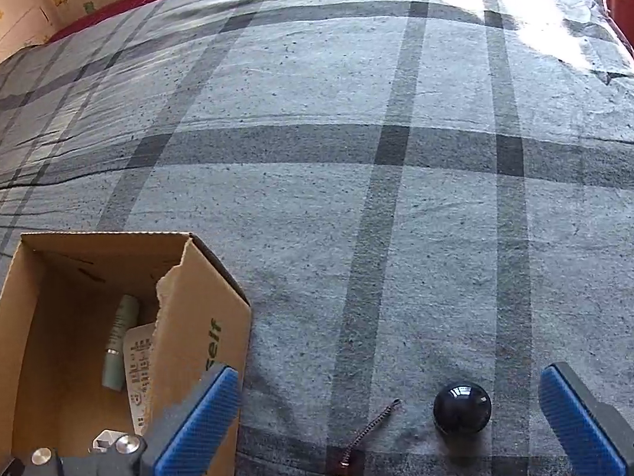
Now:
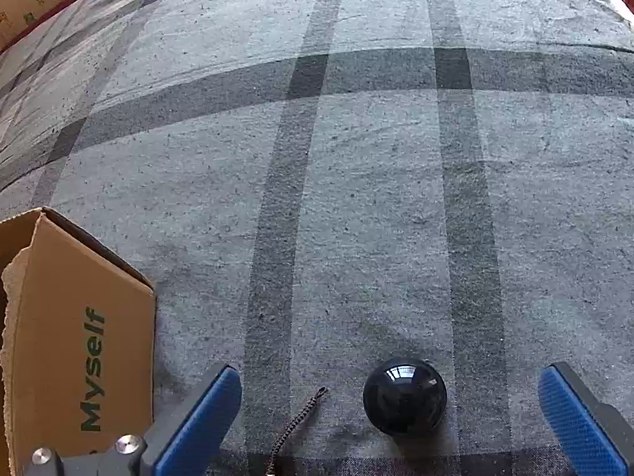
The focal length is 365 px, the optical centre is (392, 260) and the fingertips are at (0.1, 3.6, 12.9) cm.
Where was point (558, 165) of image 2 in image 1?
[583, 247]
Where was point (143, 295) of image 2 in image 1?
[245, 312]
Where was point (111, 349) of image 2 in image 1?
[222, 354]
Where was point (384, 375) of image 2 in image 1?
[449, 392]
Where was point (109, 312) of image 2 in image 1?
[224, 323]
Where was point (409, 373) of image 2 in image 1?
[466, 392]
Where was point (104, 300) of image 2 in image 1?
[222, 314]
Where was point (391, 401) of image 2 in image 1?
[453, 410]
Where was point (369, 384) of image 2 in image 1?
[438, 397]
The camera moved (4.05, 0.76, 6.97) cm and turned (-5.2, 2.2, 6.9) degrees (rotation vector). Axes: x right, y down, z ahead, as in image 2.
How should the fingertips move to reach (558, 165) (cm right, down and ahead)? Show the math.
In image 1: (583, 247)
Lens distortion: too large to triangulate
Estimated depth ≈ 22.2 cm
Right of the camera ≈ 11.2 cm
Down from the camera ≈ -6.5 cm
Offset = (right, down, depth) - fingertips = (11.2, -6.5, 22.2) - (0.1, 3.6, 12.9) = (11.1, -10.1, 9.3) cm
Between the fingers? no
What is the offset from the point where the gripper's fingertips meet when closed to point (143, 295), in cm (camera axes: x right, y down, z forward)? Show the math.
In image 1: (245, 312)
Lens distortion: too large to triangulate
Estimated depth ≈ 19.3 cm
Right of the camera ≈ -16.0 cm
Down from the camera ≈ 2.2 cm
Offset = (right, down, depth) - fingertips = (-16.0, 2.2, 19.3) - (0.1, 3.6, 12.9) = (-16.1, -1.4, 6.4) cm
Between the fingers? no
